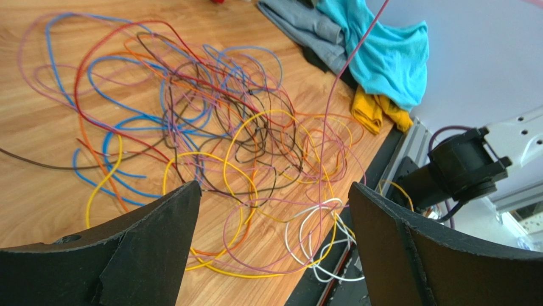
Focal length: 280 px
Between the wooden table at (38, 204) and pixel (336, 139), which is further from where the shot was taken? pixel (336, 139)
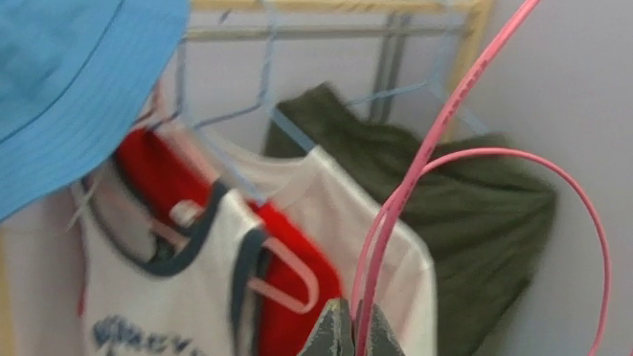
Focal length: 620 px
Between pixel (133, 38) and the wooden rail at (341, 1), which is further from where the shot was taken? wooden rail at (341, 1)
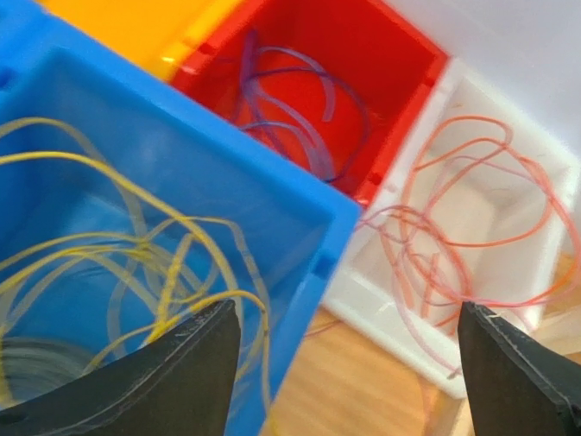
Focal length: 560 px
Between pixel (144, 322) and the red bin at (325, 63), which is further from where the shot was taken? red bin at (325, 63)
